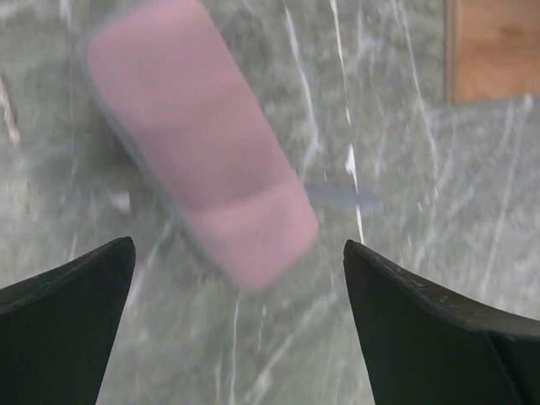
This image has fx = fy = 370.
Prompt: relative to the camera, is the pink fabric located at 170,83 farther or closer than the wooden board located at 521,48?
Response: Closer.

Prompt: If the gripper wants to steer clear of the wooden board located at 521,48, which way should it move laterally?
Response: Left.

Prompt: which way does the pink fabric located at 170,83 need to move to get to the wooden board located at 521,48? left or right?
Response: Right.

